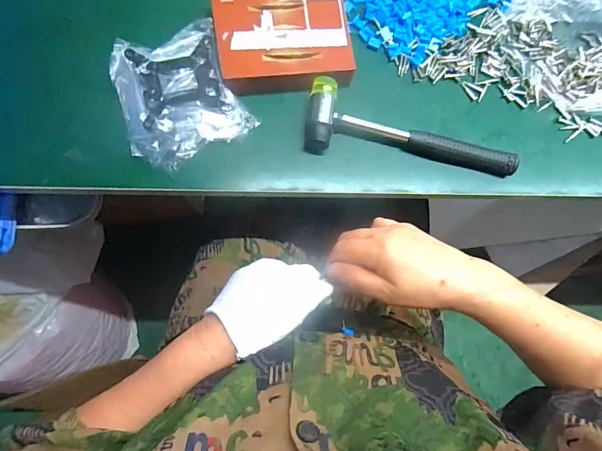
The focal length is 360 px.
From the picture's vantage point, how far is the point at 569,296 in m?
1.235

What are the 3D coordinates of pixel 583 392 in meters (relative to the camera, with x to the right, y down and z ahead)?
(0.249, 0.147, 0.296)

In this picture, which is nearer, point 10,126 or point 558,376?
point 558,376

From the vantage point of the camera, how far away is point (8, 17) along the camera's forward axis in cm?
39.0

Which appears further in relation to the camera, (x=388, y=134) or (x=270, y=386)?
(x=388, y=134)

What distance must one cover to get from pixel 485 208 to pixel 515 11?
2.810 feet

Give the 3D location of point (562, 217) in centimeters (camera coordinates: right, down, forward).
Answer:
(78.2, -2.4, 104.7)

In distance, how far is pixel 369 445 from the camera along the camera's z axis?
23.3 centimetres

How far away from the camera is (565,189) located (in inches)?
16.84

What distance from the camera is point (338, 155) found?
41.8cm

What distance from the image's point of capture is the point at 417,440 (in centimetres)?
23.6

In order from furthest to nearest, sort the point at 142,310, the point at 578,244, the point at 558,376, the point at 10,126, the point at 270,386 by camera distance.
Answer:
the point at 142,310 → the point at 578,244 → the point at 10,126 → the point at 558,376 → the point at 270,386

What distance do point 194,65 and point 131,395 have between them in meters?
0.334

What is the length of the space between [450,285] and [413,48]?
28.7cm

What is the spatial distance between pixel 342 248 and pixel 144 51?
0.952 ft

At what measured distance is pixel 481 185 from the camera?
0.420 m

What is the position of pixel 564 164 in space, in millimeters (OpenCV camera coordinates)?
(323, -75, 434)

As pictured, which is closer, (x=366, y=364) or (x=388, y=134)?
(x=366, y=364)

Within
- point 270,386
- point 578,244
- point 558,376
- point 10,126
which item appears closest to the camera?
point 270,386

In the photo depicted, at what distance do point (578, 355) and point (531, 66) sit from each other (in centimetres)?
34.5

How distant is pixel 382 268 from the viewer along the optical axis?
1.064ft

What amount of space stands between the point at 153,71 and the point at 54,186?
6.11 inches

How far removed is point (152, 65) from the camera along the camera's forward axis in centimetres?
39.4
